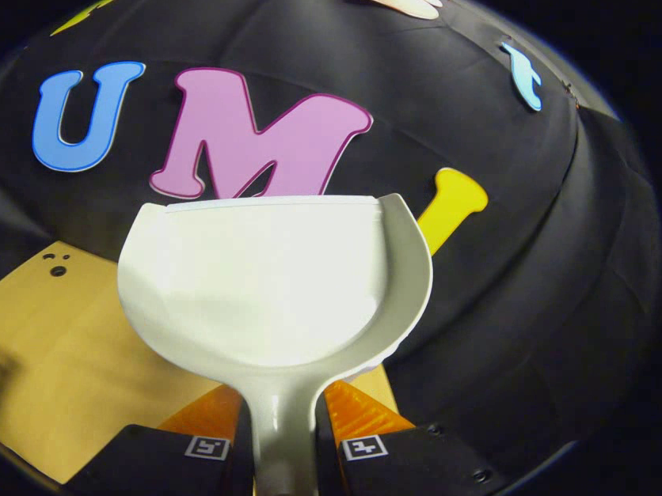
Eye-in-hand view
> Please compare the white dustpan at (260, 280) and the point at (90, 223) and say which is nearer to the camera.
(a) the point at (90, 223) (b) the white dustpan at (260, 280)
b
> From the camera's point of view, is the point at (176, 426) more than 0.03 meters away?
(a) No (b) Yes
b
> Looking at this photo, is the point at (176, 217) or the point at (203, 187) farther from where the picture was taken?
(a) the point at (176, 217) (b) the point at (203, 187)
b
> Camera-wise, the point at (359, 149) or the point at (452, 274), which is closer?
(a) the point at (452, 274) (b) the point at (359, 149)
b
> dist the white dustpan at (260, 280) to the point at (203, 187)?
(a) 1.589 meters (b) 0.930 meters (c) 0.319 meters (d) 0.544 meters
c
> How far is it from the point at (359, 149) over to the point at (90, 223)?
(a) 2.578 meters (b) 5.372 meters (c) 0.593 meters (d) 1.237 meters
c
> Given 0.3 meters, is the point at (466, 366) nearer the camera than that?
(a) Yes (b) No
b
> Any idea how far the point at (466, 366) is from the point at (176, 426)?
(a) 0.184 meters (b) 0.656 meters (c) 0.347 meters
b
